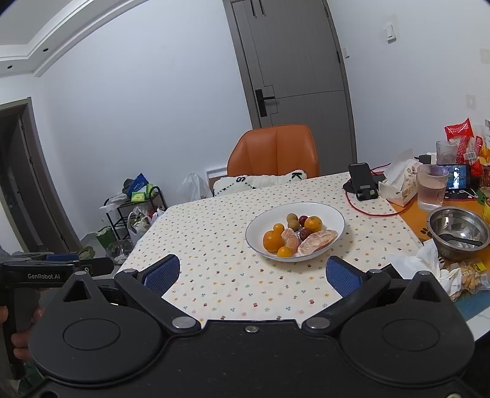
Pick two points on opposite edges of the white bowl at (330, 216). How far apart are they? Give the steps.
Physical span ≈ 20.1 cm
Edges: (246, 240), (345, 224)
Span in pixels = sqrt((345 - 246)^2 + (240 - 224)^2) = 100 px
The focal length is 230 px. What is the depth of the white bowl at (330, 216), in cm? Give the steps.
Distance = focal length * physical span / span in pixels = 230 * 20.1 / 100 = 46.2 cm
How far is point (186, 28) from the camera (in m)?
1.517
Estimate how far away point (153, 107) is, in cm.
182.0
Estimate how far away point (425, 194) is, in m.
0.436
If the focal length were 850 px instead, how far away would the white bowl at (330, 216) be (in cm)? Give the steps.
Distance = focal length * physical span / span in pixels = 850 * 20.1 / 100 = 170.8 cm
